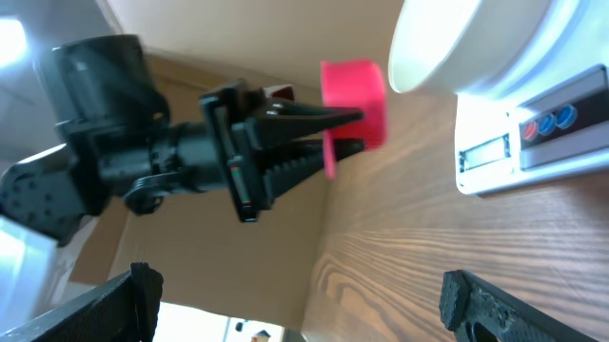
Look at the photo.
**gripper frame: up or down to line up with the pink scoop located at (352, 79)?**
up

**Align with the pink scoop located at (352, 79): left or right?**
right

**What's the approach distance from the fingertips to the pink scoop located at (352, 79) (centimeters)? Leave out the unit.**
18.3

